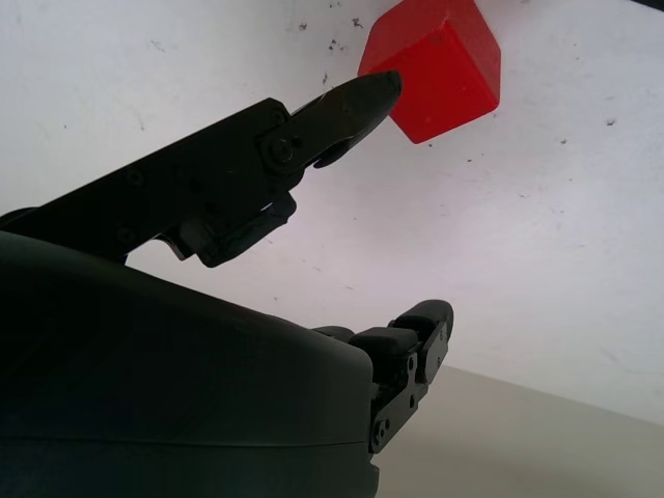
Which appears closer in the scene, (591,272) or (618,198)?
(618,198)

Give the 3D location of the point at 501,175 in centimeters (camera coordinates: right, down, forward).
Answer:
(11.5, -5.3, 29.0)

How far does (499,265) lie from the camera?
390 millimetres

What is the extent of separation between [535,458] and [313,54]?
996 mm

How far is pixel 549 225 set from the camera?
0.322 metres

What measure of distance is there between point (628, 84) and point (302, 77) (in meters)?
0.182

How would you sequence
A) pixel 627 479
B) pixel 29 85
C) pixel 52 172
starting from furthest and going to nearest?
pixel 627 479
pixel 52 172
pixel 29 85

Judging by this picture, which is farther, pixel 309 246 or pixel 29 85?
pixel 309 246

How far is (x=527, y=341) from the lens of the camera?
1.732 feet

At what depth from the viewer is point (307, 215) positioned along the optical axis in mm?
393

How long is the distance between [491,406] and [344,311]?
0.454 meters

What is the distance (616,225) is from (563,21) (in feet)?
0.574

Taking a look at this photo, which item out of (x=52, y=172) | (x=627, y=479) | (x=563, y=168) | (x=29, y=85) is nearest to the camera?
(x=563, y=168)

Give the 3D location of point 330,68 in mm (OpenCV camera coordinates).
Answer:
(-6, -110, 246)

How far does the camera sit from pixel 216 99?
28.8 cm

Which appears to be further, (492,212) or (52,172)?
(52,172)

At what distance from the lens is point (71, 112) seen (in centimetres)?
33.8

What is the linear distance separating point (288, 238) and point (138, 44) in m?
0.227

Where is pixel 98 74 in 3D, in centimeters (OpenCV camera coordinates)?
(-17.7, -12.8, 29.5)

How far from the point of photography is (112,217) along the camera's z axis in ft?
0.235

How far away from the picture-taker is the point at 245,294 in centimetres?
61.0

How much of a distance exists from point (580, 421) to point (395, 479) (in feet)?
1.241

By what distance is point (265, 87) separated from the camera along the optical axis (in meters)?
0.270
